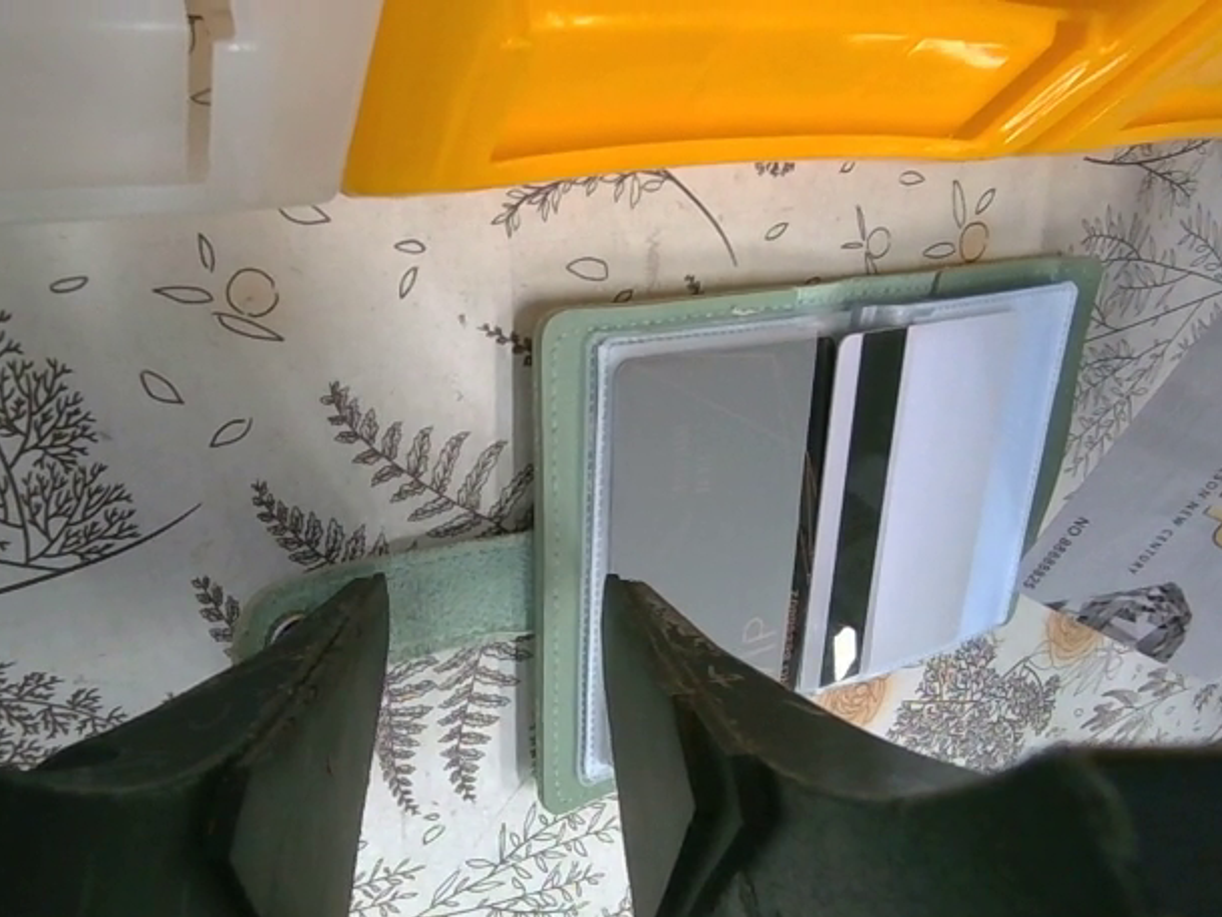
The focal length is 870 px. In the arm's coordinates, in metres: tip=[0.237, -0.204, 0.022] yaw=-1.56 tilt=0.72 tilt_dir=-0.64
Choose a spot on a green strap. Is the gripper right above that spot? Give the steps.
Green strap: pixel (456, 582)
Spot straight below the gripper: (469, 574)
Offset right in the picture ≈ -0.002 m
Offset up in the picture ≈ -0.001 m
Picture right, in the arm's axes = (cos(yaw), sin(yaw)) = (cos(-1.56), sin(-1.56)) = (0.011, -1.000)
Picture up, in the arm's axes = (-sin(yaw), cos(yaw)) = (1.000, 0.011)
Move = offset right * picture right + offset up * picture up = -0.002 * (0.011, -1.000) + (-0.001) * (1.000, 0.011) = (-0.001, 0.002) m
Goal = tip + move = (0.237, -0.204) + (-0.001, 0.002) = (0.236, -0.202) m
Length of the move = sqrt((-0.001)^2 + 0.002^2) = 0.002 m
Lined up (within 0.02 m)? 0.002 < 0.02, so yes
